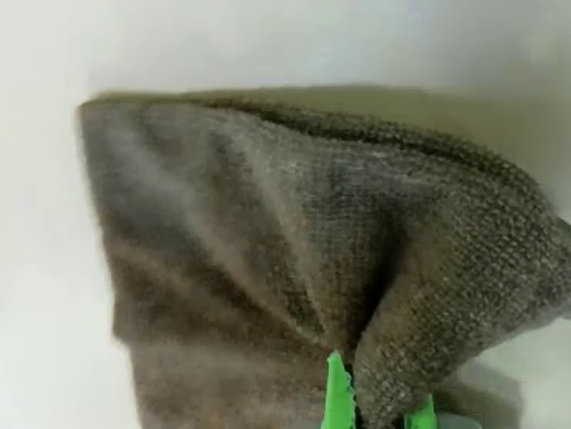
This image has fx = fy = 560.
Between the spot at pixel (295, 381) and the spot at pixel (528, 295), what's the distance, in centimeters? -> 7.8 cm.
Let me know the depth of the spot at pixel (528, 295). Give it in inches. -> 4.8 in.
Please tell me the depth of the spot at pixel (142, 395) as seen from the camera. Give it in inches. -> 8.0 in.
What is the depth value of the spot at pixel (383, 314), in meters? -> 0.130 m.
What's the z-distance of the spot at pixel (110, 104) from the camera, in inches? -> 6.2 in.
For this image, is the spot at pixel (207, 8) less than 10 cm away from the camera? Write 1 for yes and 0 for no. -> 0
